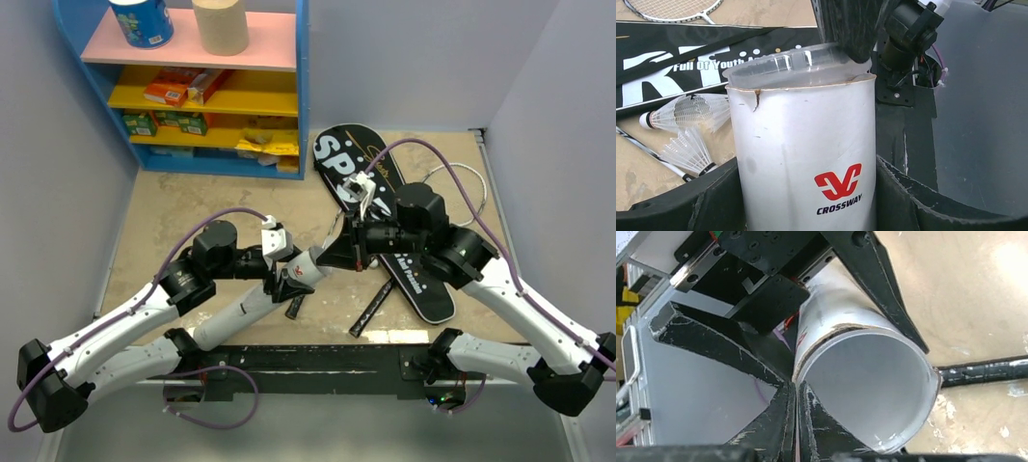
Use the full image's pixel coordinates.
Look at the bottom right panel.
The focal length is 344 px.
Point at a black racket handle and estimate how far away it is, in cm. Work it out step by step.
Location: (1004, 366)
Edges: (1005, 358), (1008, 379)
Size in the image = √((1008 - 1005)² + (379 - 358)²) = 21 px
True size ≈ 2.2 cm
Depth = focal length × true size / size in the image = 344 × 2.2 / 21 = 36.0 cm
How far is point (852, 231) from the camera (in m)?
0.163
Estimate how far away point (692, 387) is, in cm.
70.7
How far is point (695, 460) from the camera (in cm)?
3.3
